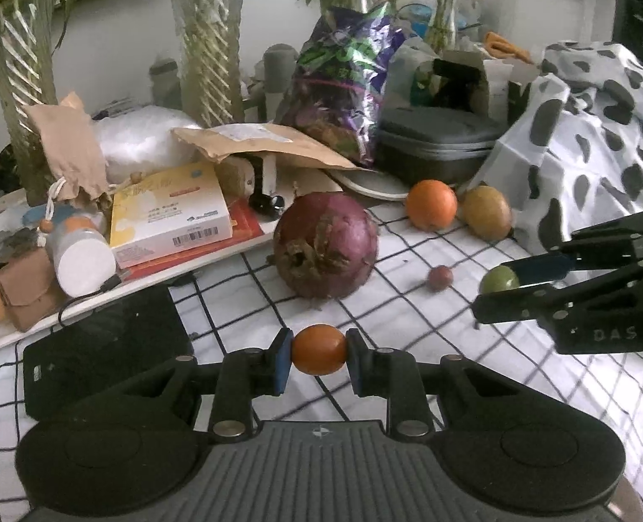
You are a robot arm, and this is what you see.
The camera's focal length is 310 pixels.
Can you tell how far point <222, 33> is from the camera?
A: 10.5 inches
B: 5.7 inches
A
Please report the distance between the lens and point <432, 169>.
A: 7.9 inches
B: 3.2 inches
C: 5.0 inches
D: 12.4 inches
D
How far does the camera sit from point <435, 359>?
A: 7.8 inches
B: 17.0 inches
A
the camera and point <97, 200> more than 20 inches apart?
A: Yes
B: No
B
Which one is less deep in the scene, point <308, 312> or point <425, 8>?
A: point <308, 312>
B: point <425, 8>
A
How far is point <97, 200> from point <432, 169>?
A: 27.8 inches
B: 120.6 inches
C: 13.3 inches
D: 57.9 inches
C
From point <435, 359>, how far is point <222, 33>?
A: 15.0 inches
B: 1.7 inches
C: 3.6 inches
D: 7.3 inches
A
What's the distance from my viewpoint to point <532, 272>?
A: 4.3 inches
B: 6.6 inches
B
